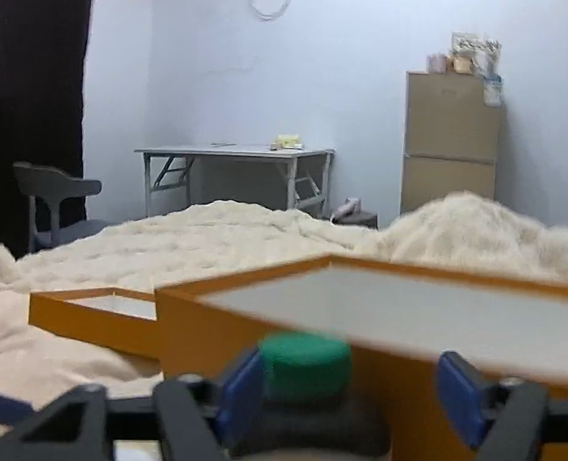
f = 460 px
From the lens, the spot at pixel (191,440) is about 0.07 m away.
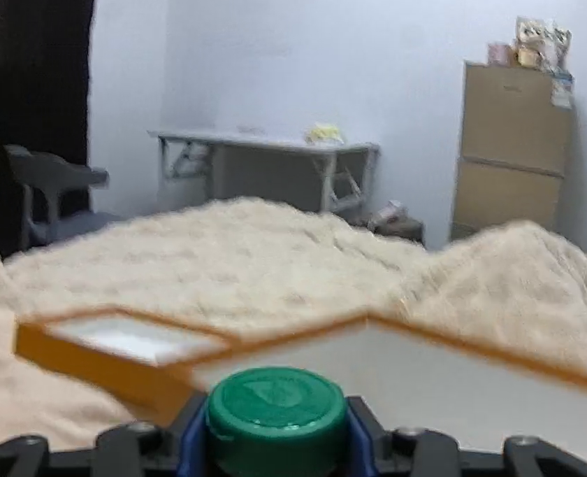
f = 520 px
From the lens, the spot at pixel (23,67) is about 2.01 m away.
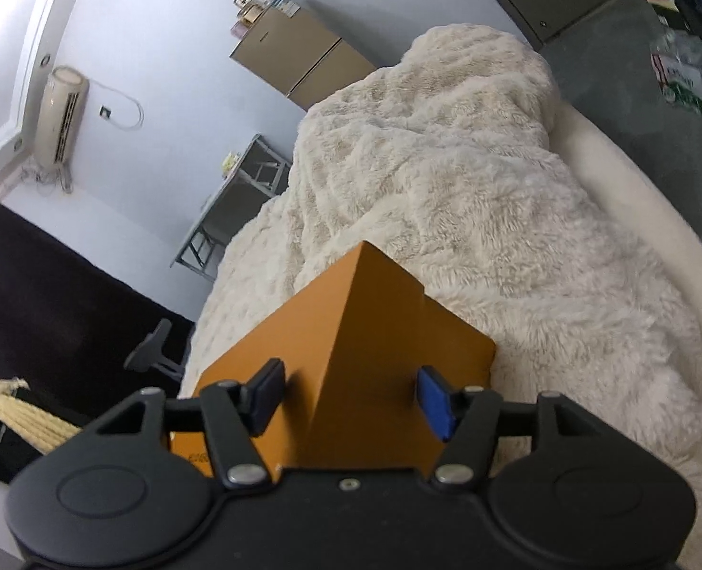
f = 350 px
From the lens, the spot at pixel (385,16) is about 1.40 m away.
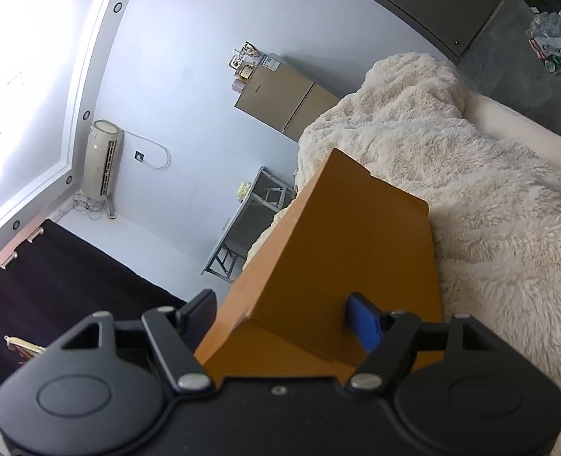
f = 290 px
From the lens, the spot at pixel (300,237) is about 0.14 m away.
